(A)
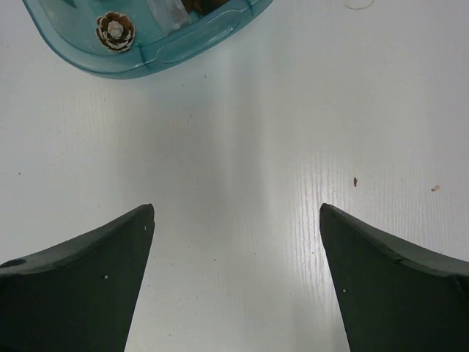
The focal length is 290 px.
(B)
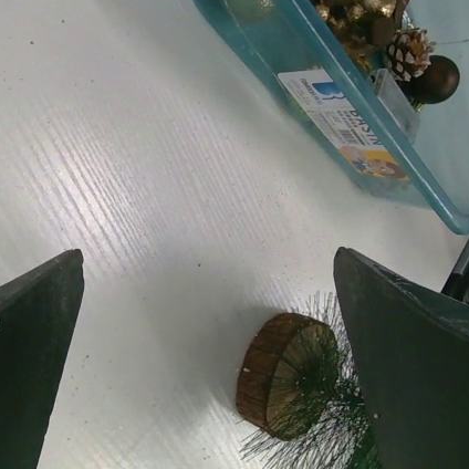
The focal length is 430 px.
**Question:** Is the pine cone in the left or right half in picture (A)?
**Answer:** left

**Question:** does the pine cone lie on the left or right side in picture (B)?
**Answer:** right

